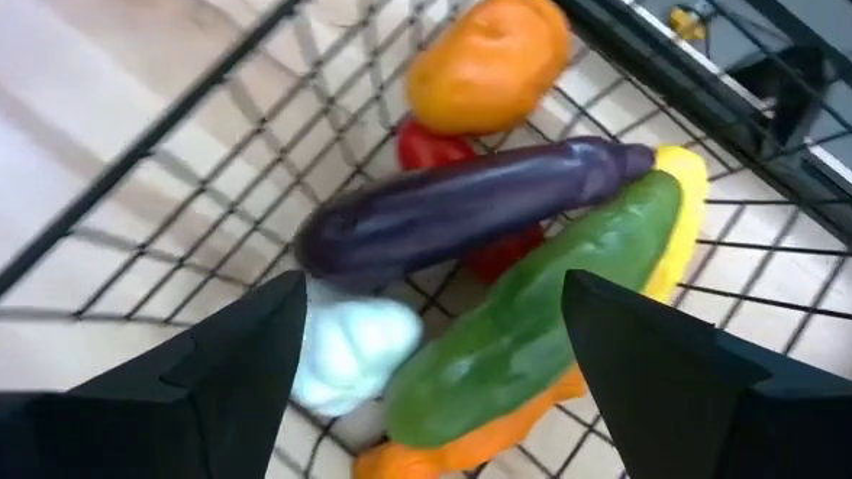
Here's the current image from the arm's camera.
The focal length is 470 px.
**Question:** Is the green cucumber beyond where the jaws end up after a 13 centimetres advance along their pointing direction? Yes or no?
**Answer:** no

**Question:** State whether the long purple eggplant appears left or right of the gripper.
**Answer:** right

**Question:** How far must the fingertips go to be at the yellow pepper? [centimeters]
**Answer:** 18.4

**Question:** how to center the jaws on the white bulb? left or right, up or down, how much
[centimeters] Positive means left and down.
**Answer:** [3.0, 6.4]

**Question:** How far is the orange carrot from the fingertips, broken down into sideways, up-down and forward-back? [centimeters] Use signs: + is left and down and forward.
**Answer:** [0.2, 11.9, 6.2]

**Question:** Distance from the end of the fingers to the round orange fruit, please. [centimeters]
**Answer:** 13.2

